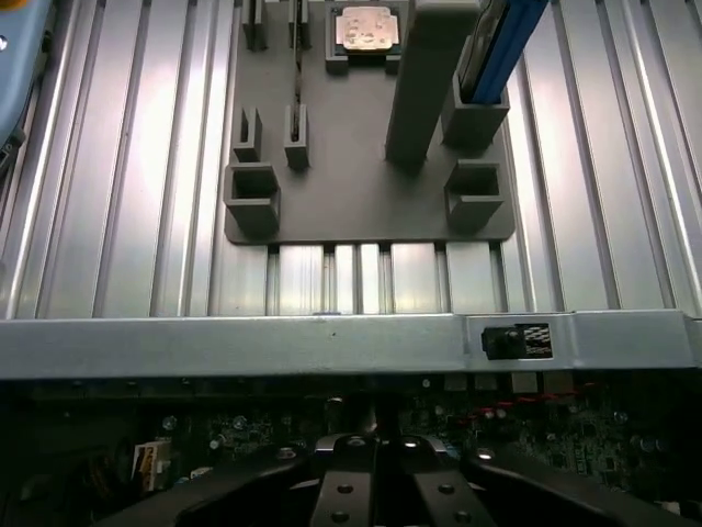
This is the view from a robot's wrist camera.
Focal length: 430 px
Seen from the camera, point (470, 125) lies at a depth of thirty-one centimetres.
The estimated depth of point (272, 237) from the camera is thirty-one centimetres.
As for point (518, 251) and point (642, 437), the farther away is point (518, 251).
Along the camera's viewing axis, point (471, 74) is twenty-eight centimetres out.
